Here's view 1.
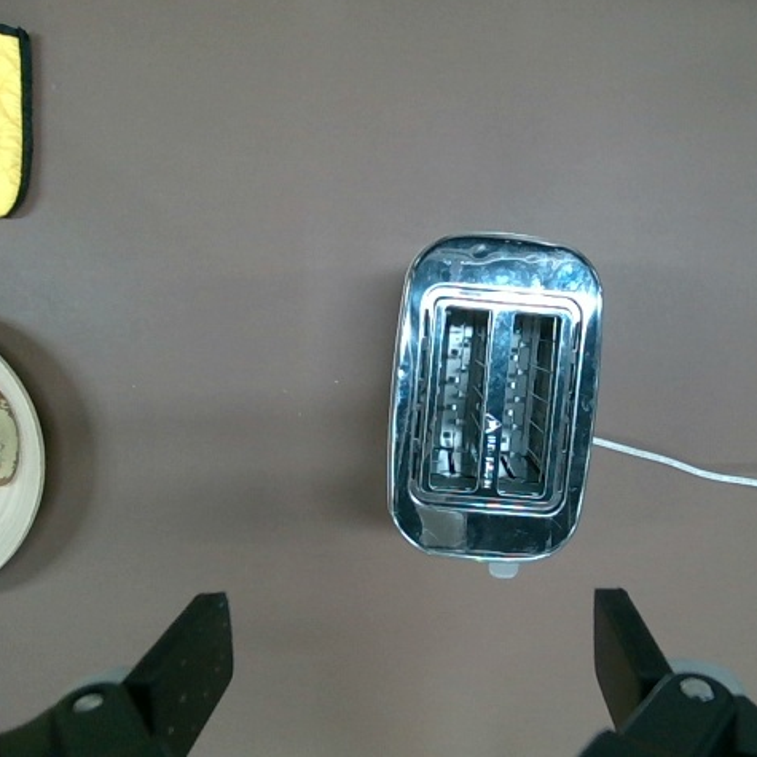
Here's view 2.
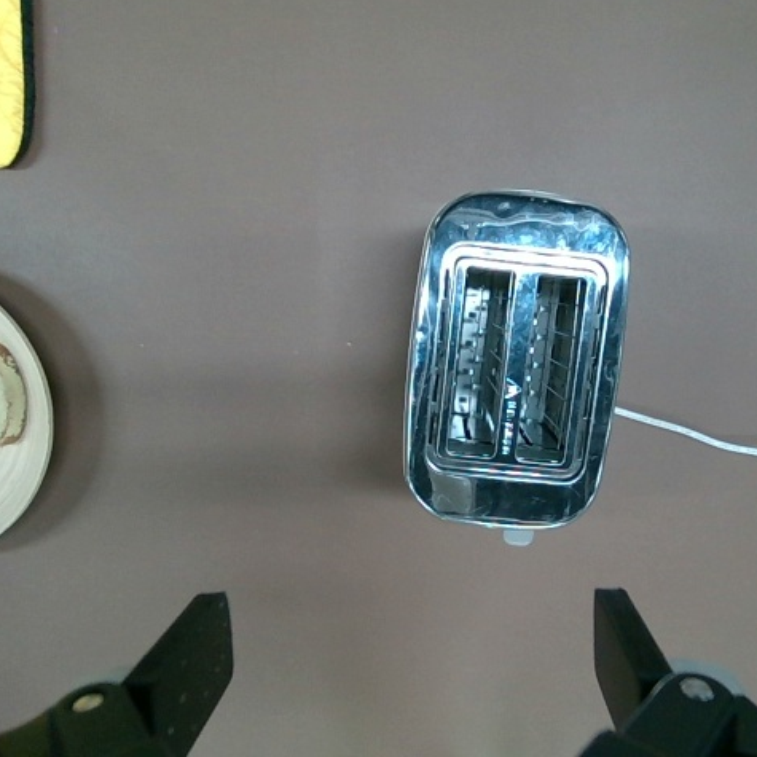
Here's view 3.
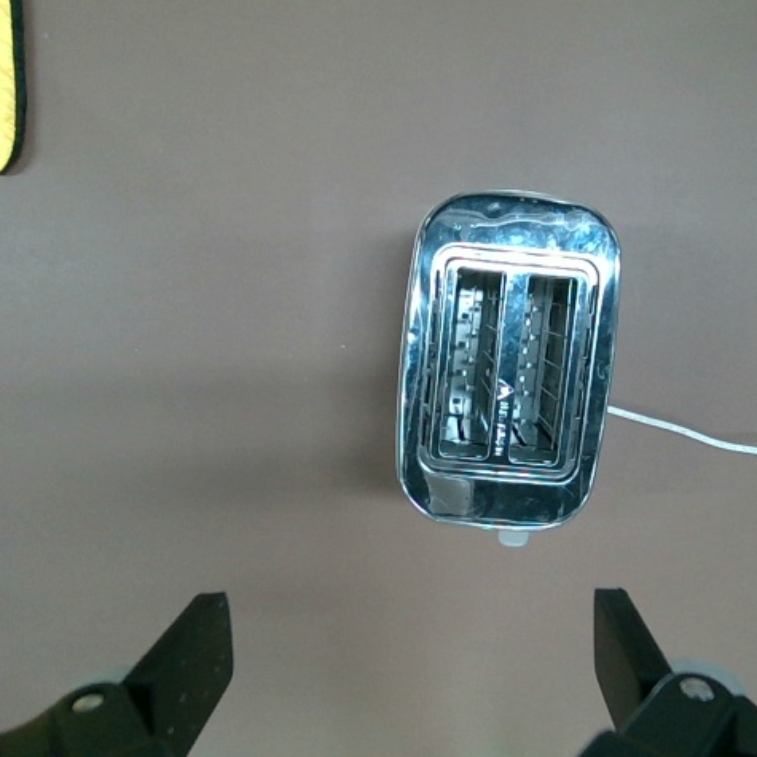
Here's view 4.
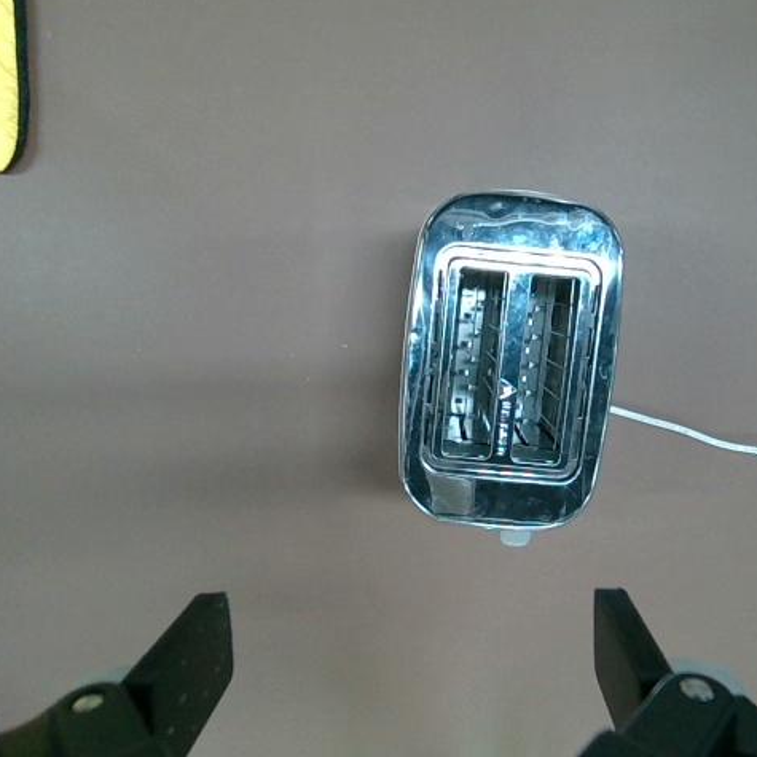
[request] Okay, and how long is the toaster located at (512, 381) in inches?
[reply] Estimated 9.8 inches.
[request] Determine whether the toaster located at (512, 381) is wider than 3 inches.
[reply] yep
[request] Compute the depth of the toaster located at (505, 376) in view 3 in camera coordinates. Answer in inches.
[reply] The camera is 17.7 inches from the toaster located at (505, 376) in view 3.
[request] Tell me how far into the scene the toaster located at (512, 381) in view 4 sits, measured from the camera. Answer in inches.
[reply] It's 17.7 inches away.
